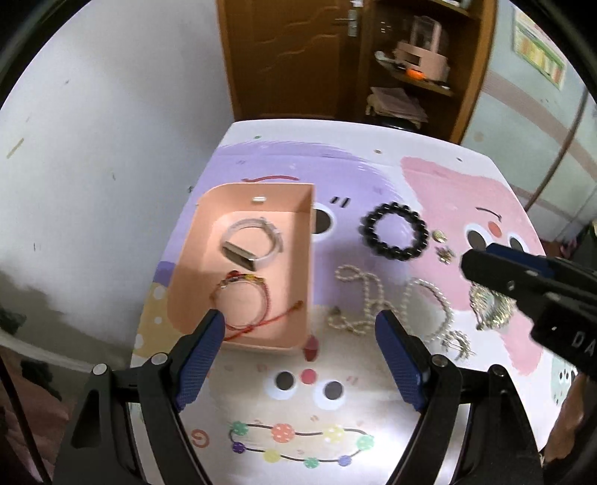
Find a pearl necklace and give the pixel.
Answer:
[366,294]

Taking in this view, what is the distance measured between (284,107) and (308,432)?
167.9 centimetres

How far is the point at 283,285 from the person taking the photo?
23.2 cm

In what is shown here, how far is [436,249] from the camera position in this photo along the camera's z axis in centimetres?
25.7

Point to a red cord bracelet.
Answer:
(241, 302)

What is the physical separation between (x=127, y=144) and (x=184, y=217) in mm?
631

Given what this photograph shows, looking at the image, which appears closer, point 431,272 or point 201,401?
point 201,401

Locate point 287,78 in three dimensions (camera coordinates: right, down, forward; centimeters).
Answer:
(-6.1, -112.6, 116.4)

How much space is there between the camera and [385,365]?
18.8 centimetres

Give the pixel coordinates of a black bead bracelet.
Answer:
(393, 231)

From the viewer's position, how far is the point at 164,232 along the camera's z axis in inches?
36.27

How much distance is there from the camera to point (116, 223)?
2.015 feet

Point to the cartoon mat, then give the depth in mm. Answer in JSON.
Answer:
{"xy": [440, 180], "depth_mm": 336}

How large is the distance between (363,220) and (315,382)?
0.652 feet

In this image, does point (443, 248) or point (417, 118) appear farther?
point (417, 118)

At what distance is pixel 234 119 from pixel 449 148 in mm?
1497

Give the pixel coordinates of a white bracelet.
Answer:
(253,241)

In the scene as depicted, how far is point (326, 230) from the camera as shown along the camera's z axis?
274mm

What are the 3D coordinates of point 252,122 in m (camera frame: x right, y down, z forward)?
(-0.099, -0.288, 0.438)

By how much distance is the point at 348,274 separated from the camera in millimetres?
241

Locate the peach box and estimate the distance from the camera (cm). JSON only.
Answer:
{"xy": [178, 298], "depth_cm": 19.5}

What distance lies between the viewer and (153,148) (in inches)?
28.68

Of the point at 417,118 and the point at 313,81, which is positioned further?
the point at 313,81
